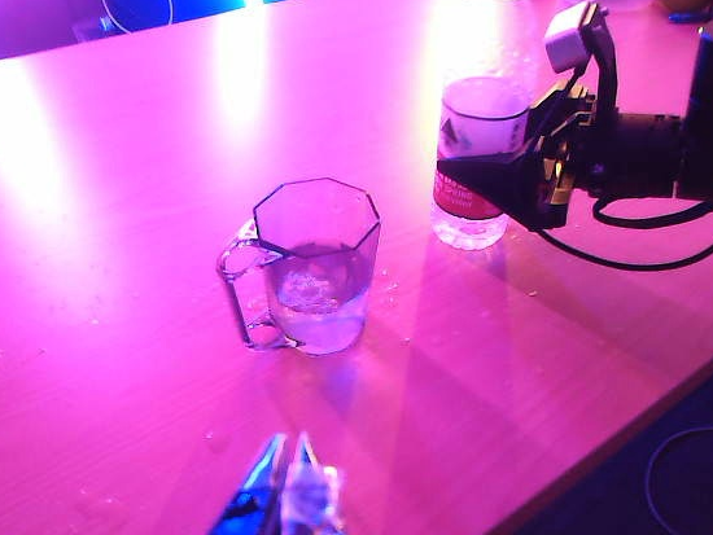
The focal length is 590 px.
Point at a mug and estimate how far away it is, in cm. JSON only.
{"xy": [309, 264], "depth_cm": 35.5}
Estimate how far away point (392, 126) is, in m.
0.662
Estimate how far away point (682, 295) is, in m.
0.457
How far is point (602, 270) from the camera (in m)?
0.480
